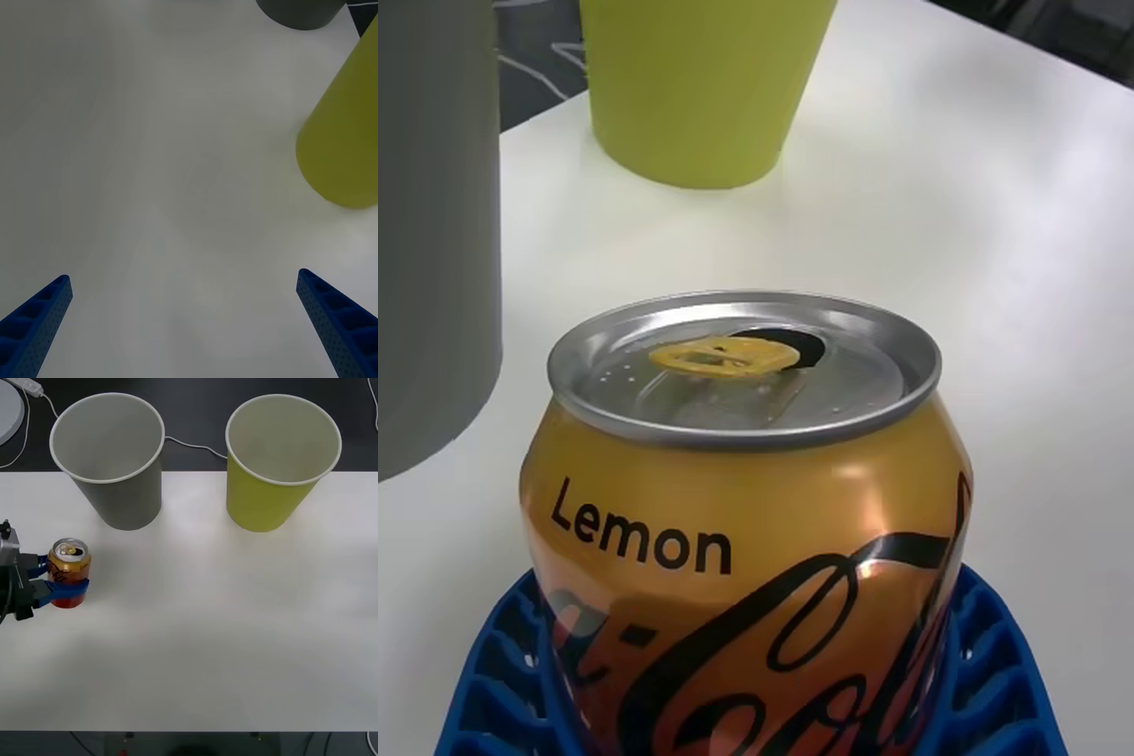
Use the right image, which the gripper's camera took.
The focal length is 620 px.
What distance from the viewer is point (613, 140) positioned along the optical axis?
46.6 centimetres

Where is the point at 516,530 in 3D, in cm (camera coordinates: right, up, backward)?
(-11.2, -7.1, -29.0)

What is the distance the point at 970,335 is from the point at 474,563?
33.9cm

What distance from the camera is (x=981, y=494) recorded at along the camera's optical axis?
0.356 meters

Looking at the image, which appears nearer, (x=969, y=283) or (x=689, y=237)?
(x=689, y=237)

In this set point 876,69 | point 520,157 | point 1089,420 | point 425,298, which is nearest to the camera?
point 425,298

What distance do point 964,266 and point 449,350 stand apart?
1.233 feet

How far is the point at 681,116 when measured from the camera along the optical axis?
1.398 feet

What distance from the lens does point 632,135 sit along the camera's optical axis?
0.451m

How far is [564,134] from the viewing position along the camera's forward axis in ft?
1.600

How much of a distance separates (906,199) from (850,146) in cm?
8.2

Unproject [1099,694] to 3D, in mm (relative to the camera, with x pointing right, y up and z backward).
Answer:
(164, -151, -299)

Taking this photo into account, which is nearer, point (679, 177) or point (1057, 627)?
point (1057, 627)

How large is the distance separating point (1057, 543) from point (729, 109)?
0.346 meters

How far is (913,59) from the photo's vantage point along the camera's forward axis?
715 millimetres

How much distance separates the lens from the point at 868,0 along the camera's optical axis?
80.2cm

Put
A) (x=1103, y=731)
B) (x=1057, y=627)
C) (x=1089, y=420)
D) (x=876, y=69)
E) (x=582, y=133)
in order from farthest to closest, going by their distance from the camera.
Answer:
(x=876, y=69) → (x=582, y=133) → (x=1089, y=420) → (x=1057, y=627) → (x=1103, y=731)

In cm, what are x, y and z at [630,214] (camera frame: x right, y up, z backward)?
(-9.1, 11.8, -44.4)

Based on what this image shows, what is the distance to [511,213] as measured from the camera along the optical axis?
1.379 feet

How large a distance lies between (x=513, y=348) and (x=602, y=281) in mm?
76

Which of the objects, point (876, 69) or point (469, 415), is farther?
point (876, 69)

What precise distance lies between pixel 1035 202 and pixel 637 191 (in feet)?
1.202

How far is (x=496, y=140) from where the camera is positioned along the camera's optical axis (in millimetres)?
235
